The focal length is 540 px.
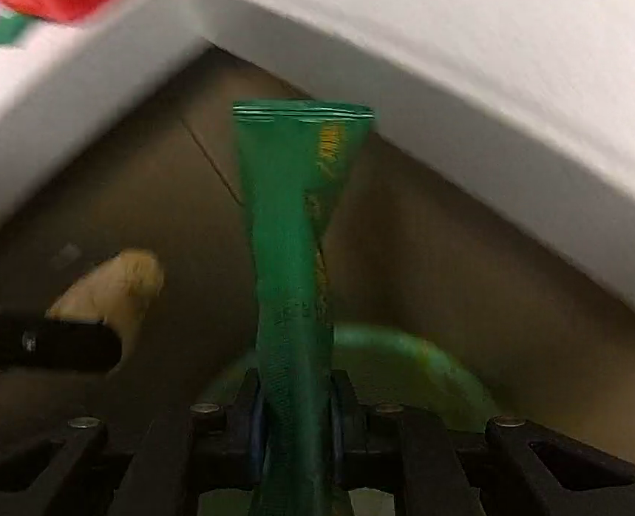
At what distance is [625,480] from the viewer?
6.8 centimetres

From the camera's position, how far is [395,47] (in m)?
0.187

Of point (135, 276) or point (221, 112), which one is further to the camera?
point (221, 112)

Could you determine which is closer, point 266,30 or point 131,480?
point 131,480

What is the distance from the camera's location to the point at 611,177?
0.142 metres

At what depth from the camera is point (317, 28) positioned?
8.19 inches

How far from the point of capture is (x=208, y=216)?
411 mm

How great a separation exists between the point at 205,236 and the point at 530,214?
11.17 inches

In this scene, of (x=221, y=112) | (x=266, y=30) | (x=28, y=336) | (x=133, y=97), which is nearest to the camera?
(x=28, y=336)

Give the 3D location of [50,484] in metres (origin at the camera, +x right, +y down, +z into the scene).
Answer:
(-0.036, 0.031, 0.065)

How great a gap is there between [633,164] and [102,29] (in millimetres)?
261

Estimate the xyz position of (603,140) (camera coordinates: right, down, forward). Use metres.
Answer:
(0.080, -0.032, 0.138)

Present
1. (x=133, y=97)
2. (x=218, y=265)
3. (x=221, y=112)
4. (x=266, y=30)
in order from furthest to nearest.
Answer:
(x=218, y=265)
(x=221, y=112)
(x=133, y=97)
(x=266, y=30)

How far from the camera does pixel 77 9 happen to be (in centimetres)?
26.4

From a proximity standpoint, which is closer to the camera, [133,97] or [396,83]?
[396,83]

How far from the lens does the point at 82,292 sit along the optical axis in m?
0.195

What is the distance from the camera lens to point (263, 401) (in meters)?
0.110

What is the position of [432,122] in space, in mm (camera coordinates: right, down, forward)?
(42, -49, 195)

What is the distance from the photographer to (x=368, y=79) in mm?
207

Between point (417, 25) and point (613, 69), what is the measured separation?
0.243 ft

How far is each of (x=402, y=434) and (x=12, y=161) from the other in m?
0.276

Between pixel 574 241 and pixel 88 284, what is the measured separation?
0.578ft

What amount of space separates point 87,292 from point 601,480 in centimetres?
17.9
